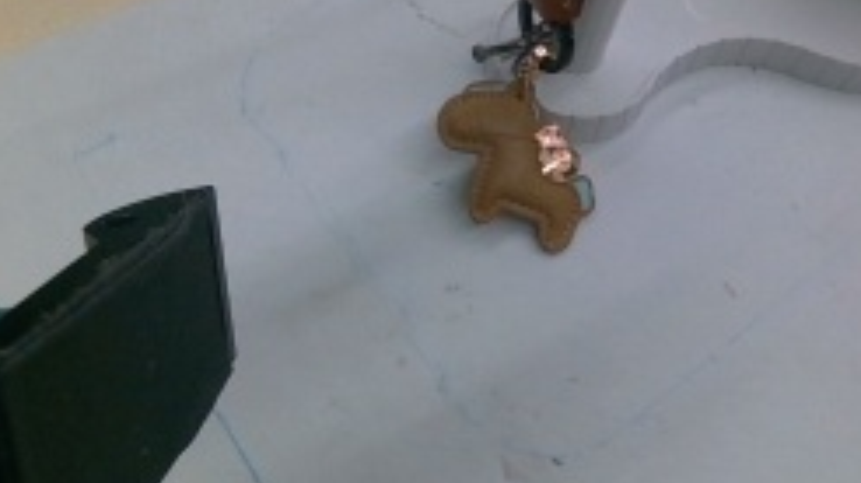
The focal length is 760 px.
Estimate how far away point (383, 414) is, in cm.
21.0
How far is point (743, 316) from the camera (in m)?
0.238
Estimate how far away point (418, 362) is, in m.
0.218
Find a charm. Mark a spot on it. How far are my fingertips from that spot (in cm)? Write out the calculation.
Where the fingertips would meet: pixel (579, 229), depth ≈ 11.4 cm
Charm: pixel (533, 187), depth ≈ 23.5 cm
Ahead = object depth - fingertip depth = 23.5 - 11.4 = 12.1 cm
Right of the fingertips ≈ -0.4 cm
Down from the fingertips ≈ -0.5 cm
Total distance = sqrt(ahead^2 + right^2 + down^2) = sqrt(12.1^2 + (-0.4)^2 + (-0.5)^2) = 12.1 cm
